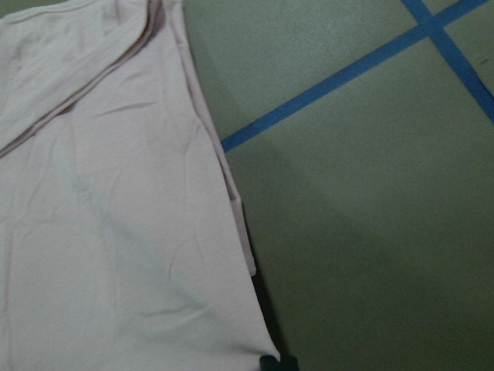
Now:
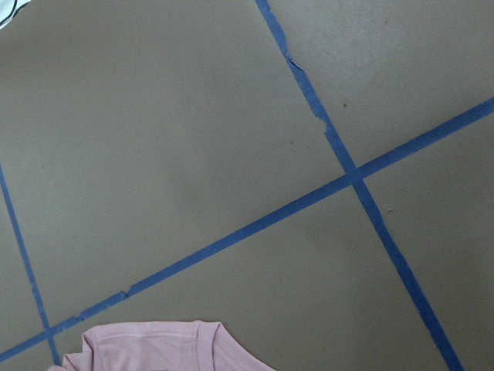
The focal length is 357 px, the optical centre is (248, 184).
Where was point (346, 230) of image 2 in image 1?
[424, 92]
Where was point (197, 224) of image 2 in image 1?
[218, 110]
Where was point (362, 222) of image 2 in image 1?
[446, 79]
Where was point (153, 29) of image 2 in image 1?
out of view
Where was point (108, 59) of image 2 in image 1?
out of view
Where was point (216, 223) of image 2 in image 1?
[243, 106]
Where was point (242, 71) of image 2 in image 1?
out of view
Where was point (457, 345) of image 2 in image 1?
out of view
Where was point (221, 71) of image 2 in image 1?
out of view
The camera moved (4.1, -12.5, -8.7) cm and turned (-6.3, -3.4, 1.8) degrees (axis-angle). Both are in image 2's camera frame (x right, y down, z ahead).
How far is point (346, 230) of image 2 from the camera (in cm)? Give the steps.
In image 1: (424, 92)
Lens distortion: small
With the camera's turn undone = (424, 92) rotated by (6.3, 3.4, -1.8) degrees = (455, 39)
Parallax in y = 39 - 230 = -191 px
Pixels from centre = 39 - 184 = -145 px
Depth = (focal length * move down - pixels from centre * move ahead) / parallax = (357 * (-12.5) - (-145) * (-8.7)) / (-191) = (-4462.5 - 1261.5) / (-191) = -5724 / (-191) = 30.0 cm
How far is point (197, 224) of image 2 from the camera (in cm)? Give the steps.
In image 1: (218, 110)
Lens distortion: small
With the camera's turn undone = (218, 110) rotated by (6.3, 3.4, -1.8) degrees = (236, 69)
Parallax in y = 69 - 224 = -155 px
Pixels from centre = 69 - 184 = -115 px
Depth = (focal length * move down - pixels from centre * move ahead) / parallax = (357 * (-12.5) - (-115) * (-8.7)) / (-155) = (-4462.5 - 1000.5) / (-155) = -5463 / (-155) = 35.2 cm
